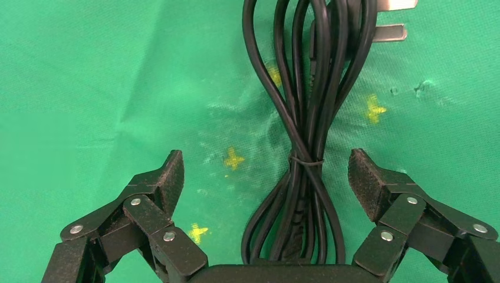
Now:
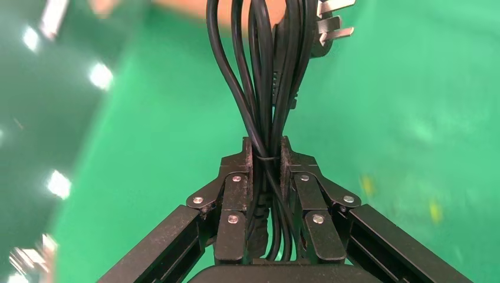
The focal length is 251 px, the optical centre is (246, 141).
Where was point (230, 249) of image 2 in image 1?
on the gripper
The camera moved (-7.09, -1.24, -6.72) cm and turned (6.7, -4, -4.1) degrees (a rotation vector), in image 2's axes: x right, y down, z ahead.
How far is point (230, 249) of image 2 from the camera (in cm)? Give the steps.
Match in image 1: it moves with the camera, so can't triangulate
Depth by eye ≈ 8.4 cm
